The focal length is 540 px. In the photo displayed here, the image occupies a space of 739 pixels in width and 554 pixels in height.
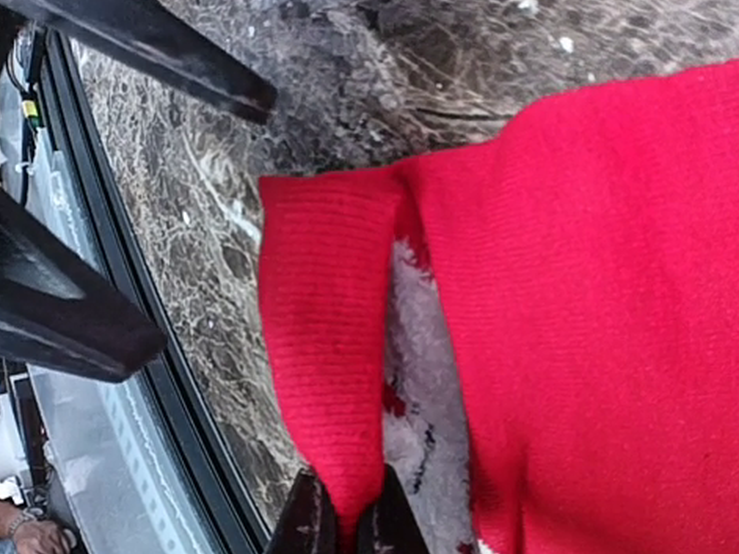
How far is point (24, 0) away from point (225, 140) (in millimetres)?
87

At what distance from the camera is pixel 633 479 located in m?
0.061

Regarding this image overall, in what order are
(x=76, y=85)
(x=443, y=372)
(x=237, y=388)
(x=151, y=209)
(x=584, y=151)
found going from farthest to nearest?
(x=76, y=85), (x=151, y=209), (x=237, y=388), (x=443, y=372), (x=584, y=151)

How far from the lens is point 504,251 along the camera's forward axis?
2.82 inches

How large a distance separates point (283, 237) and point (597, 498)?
60 millimetres

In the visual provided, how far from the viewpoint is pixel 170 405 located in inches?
7.66

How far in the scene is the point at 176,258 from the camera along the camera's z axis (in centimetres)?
16.9

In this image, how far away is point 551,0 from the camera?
6.7 cm

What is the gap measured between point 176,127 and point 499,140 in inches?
4.63

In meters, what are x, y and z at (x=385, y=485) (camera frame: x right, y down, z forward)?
(0.002, 0.028, 0.069)

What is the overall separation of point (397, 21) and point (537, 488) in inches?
3.13

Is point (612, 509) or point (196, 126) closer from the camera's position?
point (612, 509)

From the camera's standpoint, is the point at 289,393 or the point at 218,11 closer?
the point at 289,393

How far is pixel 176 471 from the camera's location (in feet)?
0.665

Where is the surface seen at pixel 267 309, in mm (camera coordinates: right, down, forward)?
(-16, 5, 83)

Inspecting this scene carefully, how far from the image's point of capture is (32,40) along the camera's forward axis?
300 millimetres

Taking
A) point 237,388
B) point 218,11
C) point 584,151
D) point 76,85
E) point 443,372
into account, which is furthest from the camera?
point 76,85

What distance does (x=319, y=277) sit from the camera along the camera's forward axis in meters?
0.080

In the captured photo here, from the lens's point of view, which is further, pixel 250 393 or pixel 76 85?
pixel 76 85

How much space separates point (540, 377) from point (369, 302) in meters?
0.027

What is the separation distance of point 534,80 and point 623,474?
0.181 ft

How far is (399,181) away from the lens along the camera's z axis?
0.280 ft

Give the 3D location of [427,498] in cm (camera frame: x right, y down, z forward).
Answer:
(1.0, 3.5, 8.0)
